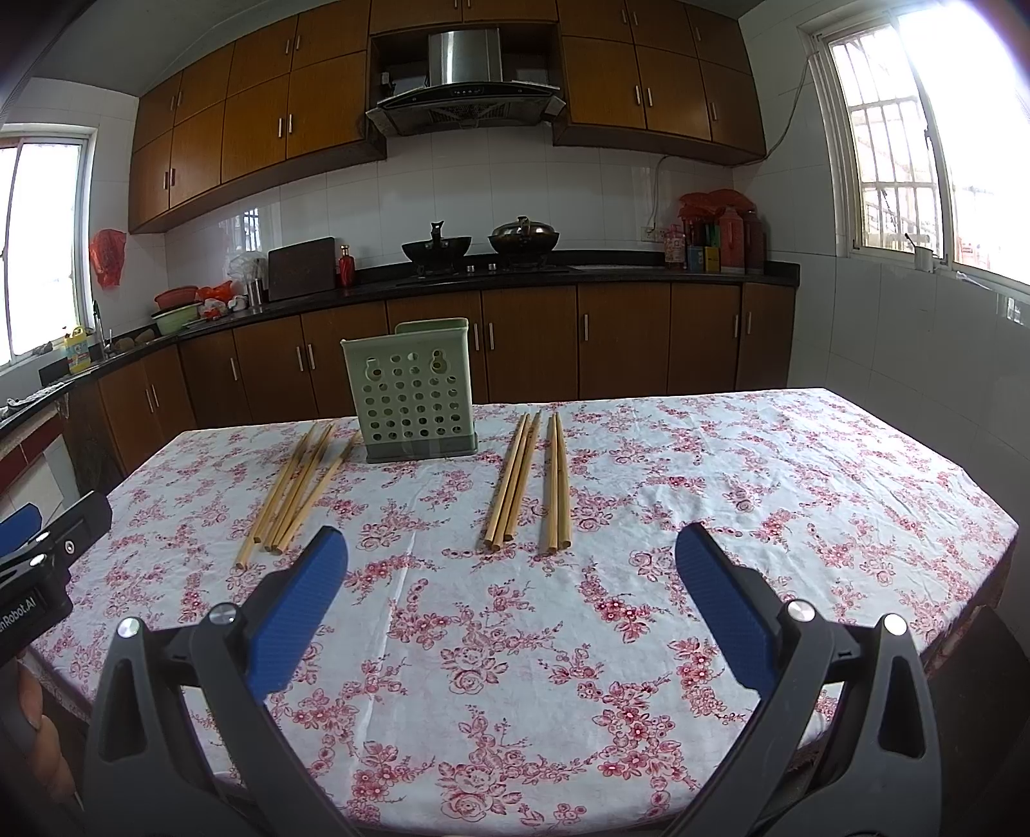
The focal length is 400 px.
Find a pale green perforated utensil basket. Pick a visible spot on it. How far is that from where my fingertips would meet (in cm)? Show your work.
Where the fingertips would meet: pixel (516, 529), depth ≈ 12.9 cm
Pale green perforated utensil basket: pixel (409, 376), depth ≈ 39.7 cm
Forward = object depth - fingertip depth = 39.7 - 12.9 = 26.8 cm
Right of the fingertips ≈ -10.8 cm
Down from the fingertips ≈ -8.2 cm
Straight-line distance = √(forward² + right² + down²) = √(26.8² + (-10.8)² + (-8.2)²) = 30.0 cm
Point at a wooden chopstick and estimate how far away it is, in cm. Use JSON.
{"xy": [520, 428], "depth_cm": 49.1}
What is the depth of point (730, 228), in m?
1.59
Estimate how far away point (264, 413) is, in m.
1.57
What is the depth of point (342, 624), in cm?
22.1
